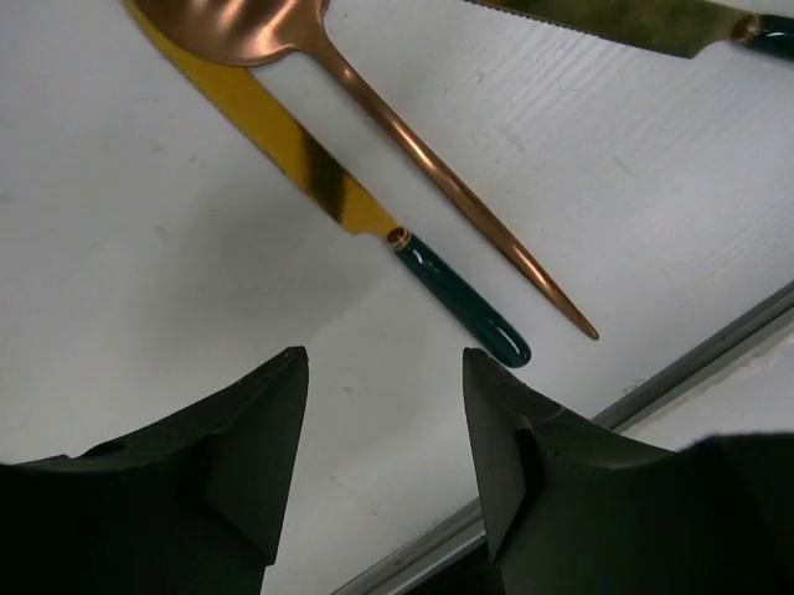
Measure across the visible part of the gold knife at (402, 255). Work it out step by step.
Real size ≈ 15.8 cm
Opposite edges: (200, 58), (517, 366)
Apparent size = sqrt((517 - 200)^2 + (366 - 58)^2) = 442 px
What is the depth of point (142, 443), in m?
0.08
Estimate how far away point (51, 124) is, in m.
0.13
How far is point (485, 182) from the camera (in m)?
0.16
